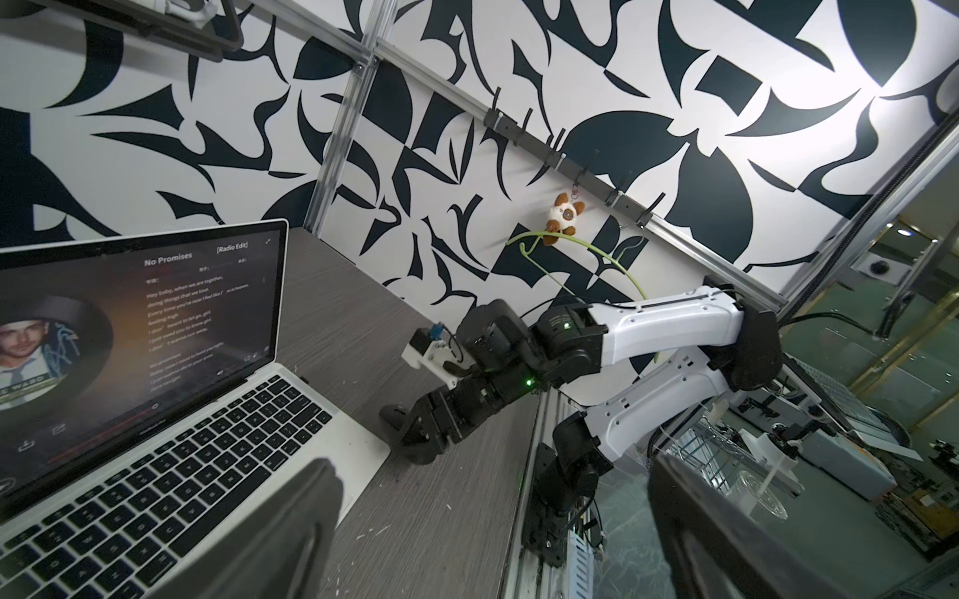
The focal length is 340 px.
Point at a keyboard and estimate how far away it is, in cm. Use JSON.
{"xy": [105, 545], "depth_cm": 27.9}
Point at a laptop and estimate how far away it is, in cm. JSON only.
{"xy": [158, 421], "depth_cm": 35.8}
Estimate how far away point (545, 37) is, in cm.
67.7
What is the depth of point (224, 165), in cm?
62.7
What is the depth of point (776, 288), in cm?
66.6
